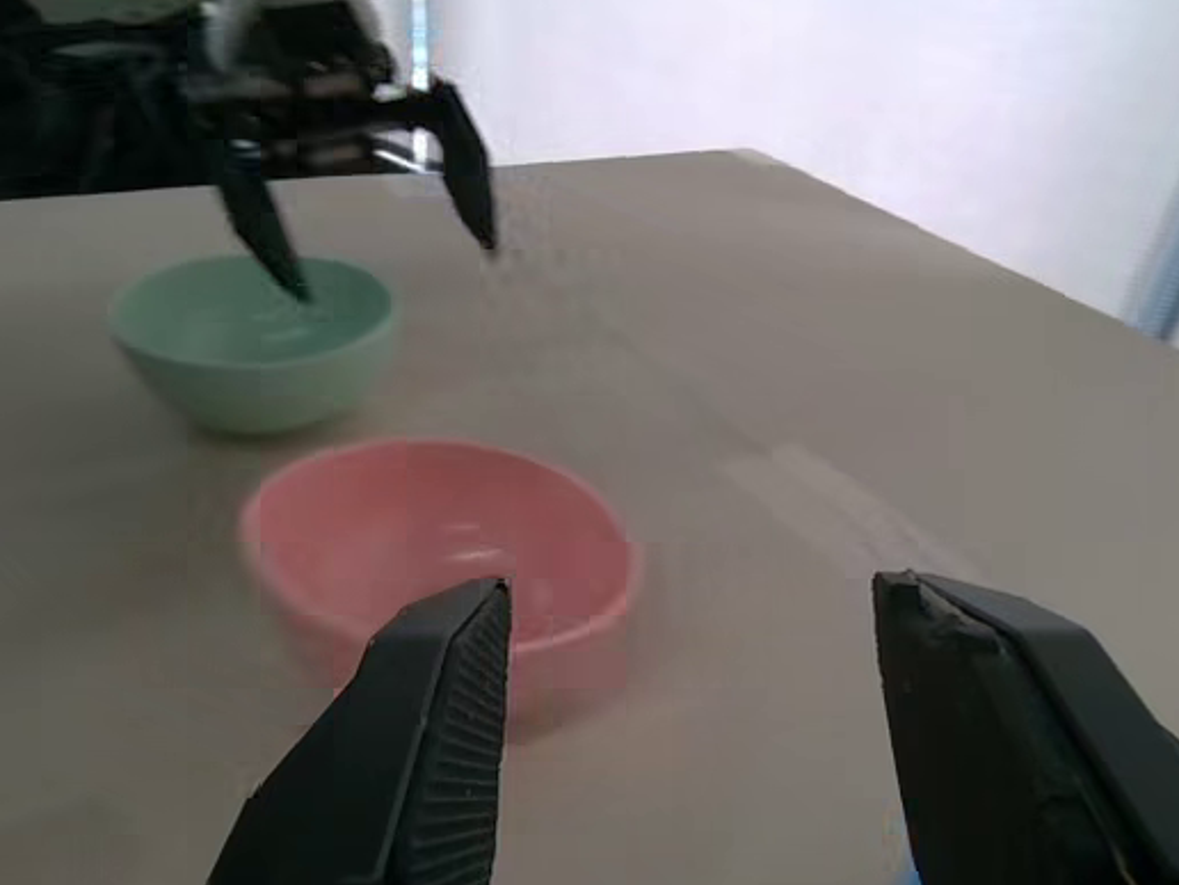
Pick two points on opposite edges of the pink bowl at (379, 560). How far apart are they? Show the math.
Physical span: about 12.5 cm
Opposite edges: (241, 527), (625, 620)
Span in pixels = sqrt((625 - 241)^2 + (620 - 527)^2) = 395 px
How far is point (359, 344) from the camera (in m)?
0.40
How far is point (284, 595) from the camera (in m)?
0.26
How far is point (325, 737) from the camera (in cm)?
6.9
